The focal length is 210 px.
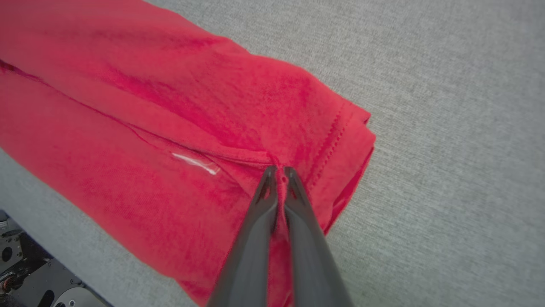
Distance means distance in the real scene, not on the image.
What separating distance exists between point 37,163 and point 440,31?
280 mm

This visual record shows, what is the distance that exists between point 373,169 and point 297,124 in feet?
0.161

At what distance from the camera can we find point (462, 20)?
0.428ft

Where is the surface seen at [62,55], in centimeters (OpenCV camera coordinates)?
(-14.8, -6.9, 14.1)

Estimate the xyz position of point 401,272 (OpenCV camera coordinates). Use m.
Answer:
(0.067, 0.062, 0.106)

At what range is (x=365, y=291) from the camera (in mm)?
107

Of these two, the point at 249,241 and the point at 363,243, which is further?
the point at 363,243

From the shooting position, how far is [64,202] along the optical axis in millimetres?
144

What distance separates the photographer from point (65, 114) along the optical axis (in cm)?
14.0

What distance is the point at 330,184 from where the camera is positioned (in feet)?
0.333

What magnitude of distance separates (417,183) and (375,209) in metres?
0.027

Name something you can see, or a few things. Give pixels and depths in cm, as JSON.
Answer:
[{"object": "red garment", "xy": [170, 128], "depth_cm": 12.3}]

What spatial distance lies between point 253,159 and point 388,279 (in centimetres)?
9.4

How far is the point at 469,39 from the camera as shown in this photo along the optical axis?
0.127 meters

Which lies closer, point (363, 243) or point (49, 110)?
point (363, 243)

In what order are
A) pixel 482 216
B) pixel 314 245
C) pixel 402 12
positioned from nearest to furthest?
pixel 314 245, pixel 482 216, pixel 402 12

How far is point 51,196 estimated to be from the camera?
5.77 inches

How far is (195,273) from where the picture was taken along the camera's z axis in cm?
11.2
